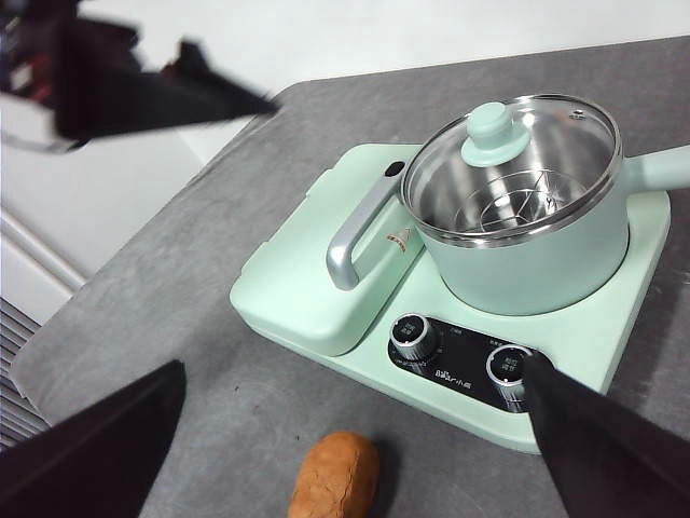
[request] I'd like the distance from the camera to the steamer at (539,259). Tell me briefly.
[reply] 32.8 cm, roughly.
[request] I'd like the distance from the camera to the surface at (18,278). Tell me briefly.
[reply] 140.7 cm, roughly.
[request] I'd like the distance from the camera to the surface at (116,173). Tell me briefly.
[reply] 152.0 cm, roughly.
